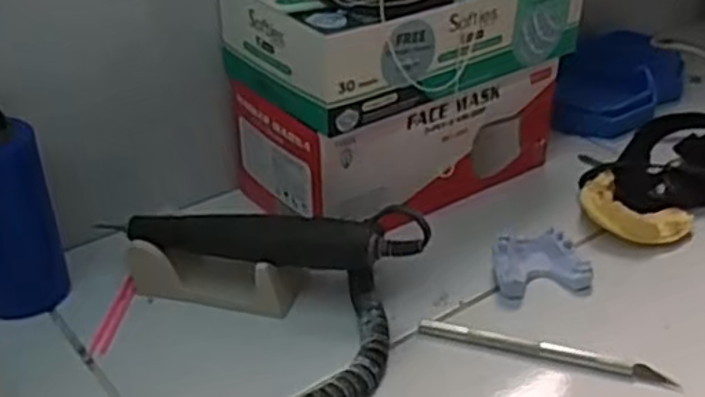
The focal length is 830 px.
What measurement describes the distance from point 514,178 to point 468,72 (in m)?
0.12

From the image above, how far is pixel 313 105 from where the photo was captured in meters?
0.46

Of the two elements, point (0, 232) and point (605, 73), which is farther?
point (605, 73)

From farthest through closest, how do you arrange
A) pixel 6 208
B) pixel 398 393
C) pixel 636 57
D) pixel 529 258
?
pixel 398 393 > pixel 636 57 > pixel 529 258 > pixel 6 208

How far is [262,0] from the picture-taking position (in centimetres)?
47.2

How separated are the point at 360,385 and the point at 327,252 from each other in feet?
0.26

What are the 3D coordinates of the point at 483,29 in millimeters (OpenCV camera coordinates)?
(78, -100, 490)

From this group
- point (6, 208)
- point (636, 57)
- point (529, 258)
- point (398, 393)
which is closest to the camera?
point (6, 208)

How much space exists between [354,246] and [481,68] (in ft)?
0.48

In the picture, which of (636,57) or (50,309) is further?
(636,57)

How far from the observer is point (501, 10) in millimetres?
491

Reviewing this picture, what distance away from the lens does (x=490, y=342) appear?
1.436 ft

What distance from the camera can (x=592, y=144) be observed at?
0.62 m

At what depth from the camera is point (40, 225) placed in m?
0.46

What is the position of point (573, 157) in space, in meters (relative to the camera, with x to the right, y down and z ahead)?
(0.163, -0.030, 0.605)

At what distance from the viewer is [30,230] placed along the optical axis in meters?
0.46

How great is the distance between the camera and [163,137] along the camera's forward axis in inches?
23.23

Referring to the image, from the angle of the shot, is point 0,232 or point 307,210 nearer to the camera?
point 0,232

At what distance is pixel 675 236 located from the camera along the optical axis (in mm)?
516

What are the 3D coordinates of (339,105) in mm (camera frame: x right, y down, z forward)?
(-7, -50, 452)

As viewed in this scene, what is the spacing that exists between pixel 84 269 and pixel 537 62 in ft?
1.02

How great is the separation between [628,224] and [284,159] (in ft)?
0.71

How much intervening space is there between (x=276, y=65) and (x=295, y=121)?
0.03 m
